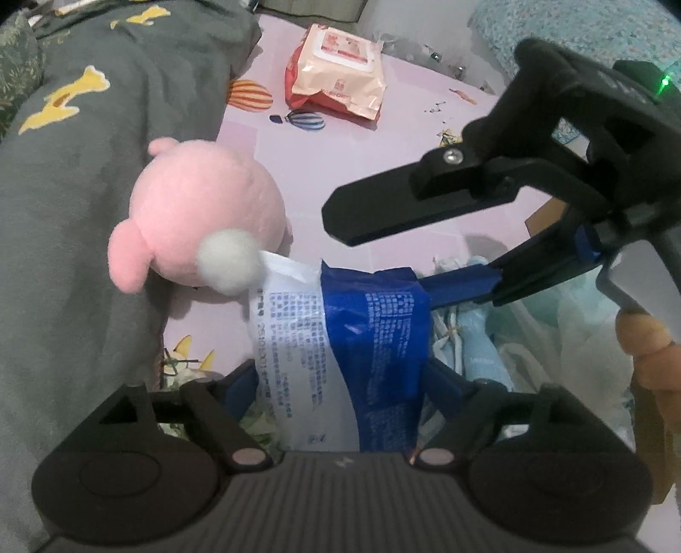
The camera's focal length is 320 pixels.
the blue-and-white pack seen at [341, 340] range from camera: 5.2 in
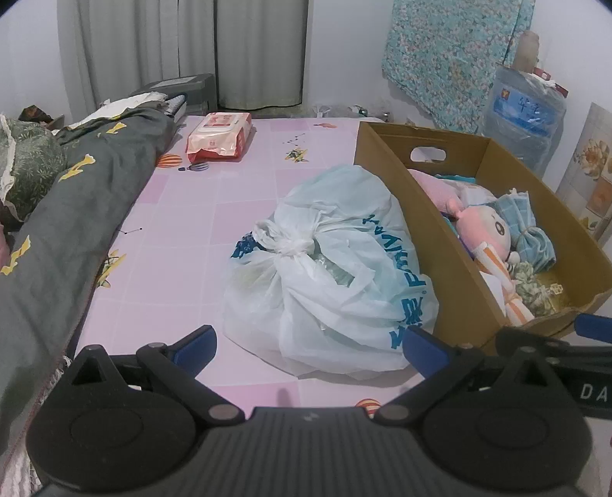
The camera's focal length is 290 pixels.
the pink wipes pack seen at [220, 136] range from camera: 20.7 in
